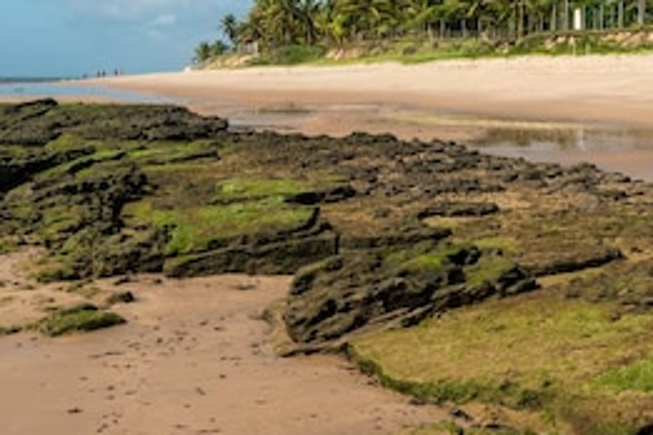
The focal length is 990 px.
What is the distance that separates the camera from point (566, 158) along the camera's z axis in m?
19.8

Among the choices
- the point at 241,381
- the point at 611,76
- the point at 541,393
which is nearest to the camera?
the point at 541,393

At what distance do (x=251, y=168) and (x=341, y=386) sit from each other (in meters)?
11.0

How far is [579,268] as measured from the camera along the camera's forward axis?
8.85m

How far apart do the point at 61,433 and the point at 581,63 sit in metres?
49.8

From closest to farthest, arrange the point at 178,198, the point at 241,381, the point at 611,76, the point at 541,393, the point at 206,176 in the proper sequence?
1. the point at 541,393
2. the point at 241,381
3. the point at 178,198
4. the point at 206,176
5. the point at 611,76

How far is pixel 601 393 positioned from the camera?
570 centimetres

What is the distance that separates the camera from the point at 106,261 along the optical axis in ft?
36.9

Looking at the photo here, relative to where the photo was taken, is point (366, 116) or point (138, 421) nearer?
point (138, 421)

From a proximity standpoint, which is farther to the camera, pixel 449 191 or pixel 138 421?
pixel 449 191

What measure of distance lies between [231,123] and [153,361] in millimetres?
28906

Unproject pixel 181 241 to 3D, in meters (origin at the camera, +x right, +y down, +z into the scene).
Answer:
(-1.59, 0.25, 11.32)

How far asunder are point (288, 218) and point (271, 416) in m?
5.13

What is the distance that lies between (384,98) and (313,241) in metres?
37.6

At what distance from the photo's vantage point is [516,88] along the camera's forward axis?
145 ft

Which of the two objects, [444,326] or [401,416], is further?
[444,326]

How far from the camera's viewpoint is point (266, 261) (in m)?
10.7

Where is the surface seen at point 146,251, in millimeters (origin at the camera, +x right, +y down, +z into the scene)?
(-1971, 352, 11316)

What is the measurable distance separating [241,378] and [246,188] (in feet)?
22.3

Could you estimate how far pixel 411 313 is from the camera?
7825 mm

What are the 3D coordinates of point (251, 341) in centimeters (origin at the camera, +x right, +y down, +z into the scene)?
(-59, 98, 820)

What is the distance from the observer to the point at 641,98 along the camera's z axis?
34.5 metres

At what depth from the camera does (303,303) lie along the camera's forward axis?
8084mm
